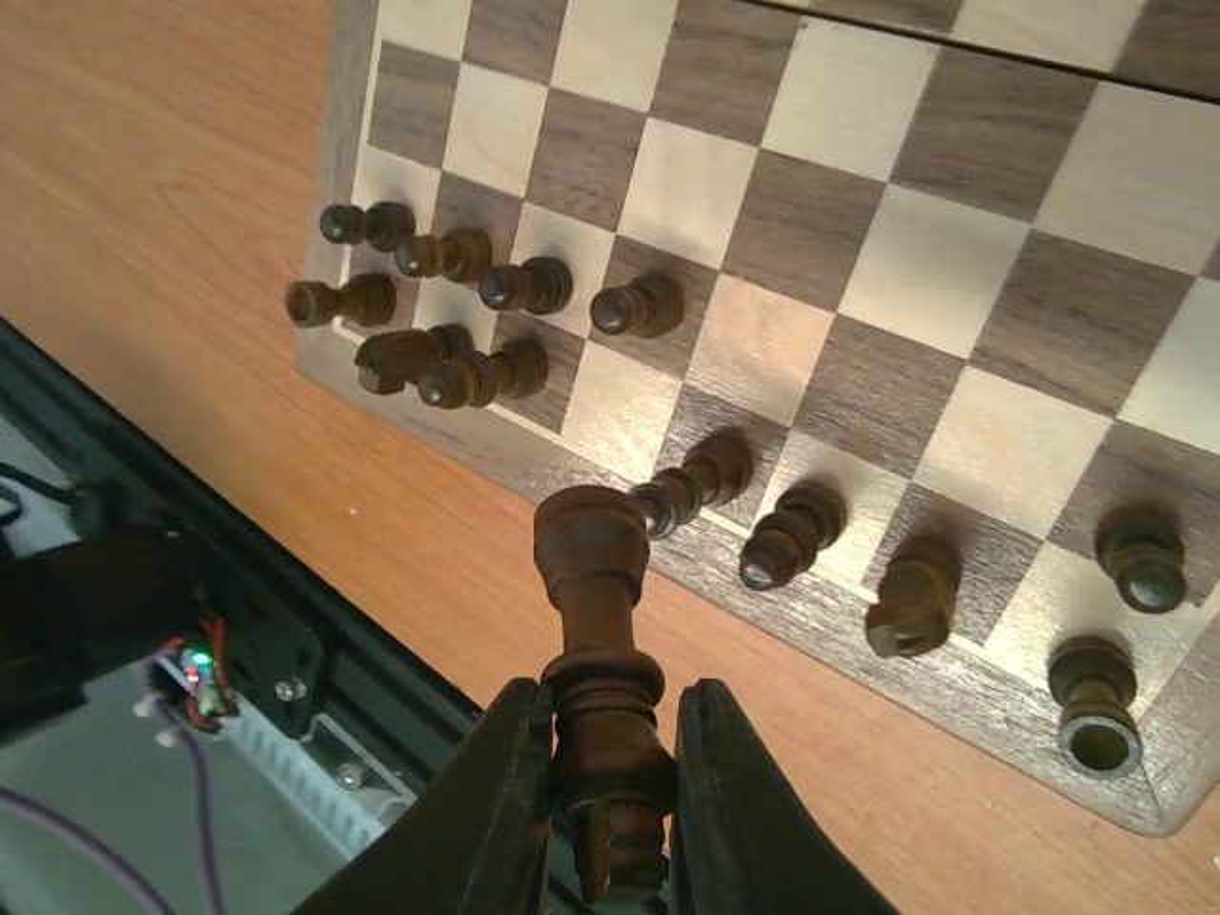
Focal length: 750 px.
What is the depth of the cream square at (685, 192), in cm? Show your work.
Actual size ≈ 2.9 cm
Edges: (668, 250), (703, 133)
Size in pixels = √((703 - 668)² + (250 - 133)²) = 122 px
Depth = focal length × actual size / size in pixels = 750 × 2.9 / 122 = 17.8 cm
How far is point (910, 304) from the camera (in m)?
0.165
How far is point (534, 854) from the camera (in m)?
0.056
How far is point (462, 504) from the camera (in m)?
0.276
